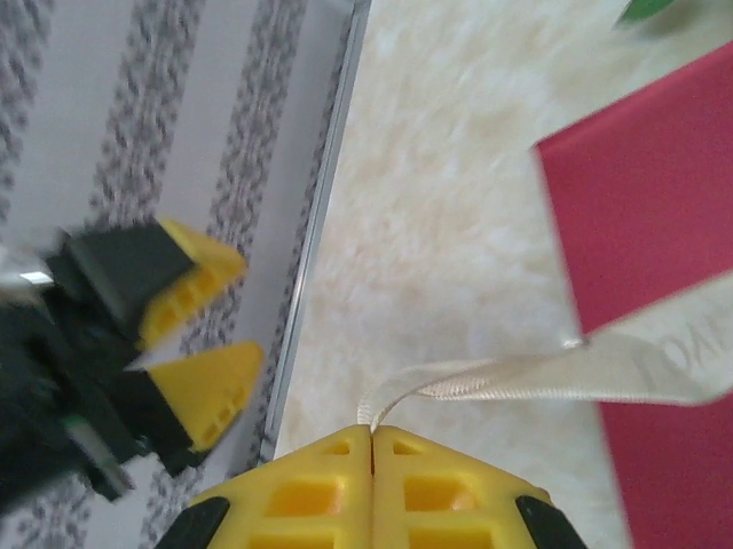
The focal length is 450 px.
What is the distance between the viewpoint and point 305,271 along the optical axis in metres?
0.640

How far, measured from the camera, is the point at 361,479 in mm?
68

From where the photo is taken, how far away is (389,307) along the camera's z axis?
1.540ft

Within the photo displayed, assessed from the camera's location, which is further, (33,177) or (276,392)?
(276,392)

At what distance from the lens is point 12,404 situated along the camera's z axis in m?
0.152

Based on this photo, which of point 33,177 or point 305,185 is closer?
point 33,177

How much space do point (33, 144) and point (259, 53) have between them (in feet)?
0.950

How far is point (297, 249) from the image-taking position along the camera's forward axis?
2.193 ft

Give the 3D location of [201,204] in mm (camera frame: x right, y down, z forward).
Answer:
(-208, -95, 564)

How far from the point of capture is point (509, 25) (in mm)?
417

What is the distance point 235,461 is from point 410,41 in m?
0.601

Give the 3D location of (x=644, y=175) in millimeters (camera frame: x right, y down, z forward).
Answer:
(179, -67, 287)

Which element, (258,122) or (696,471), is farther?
(258,122)

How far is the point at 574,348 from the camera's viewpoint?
0.332 meters

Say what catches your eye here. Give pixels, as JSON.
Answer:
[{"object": "cream ribbon", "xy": [538, 375]}]

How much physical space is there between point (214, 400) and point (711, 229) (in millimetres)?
296

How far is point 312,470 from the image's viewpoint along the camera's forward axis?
0.072m

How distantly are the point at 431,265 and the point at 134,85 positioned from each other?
0.382 metres
